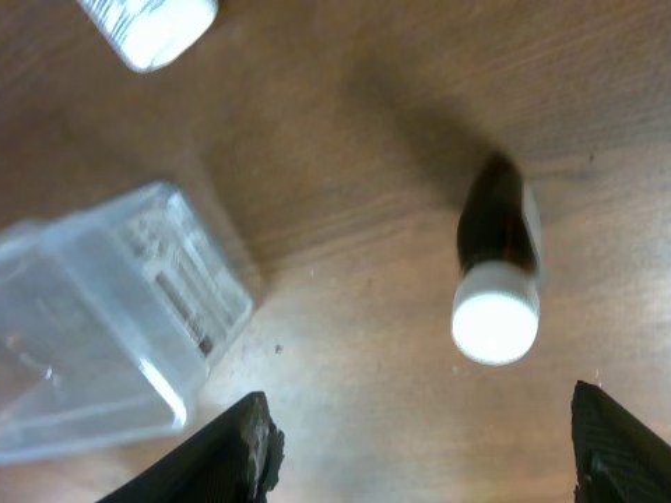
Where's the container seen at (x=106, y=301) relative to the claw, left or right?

Left

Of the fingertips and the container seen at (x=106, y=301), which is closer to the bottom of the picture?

The fingertips

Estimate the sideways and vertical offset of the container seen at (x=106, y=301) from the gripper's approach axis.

Left by 145 mm and down by 43 mm

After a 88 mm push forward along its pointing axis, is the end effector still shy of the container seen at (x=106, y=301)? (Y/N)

Y

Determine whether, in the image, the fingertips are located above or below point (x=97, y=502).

Above

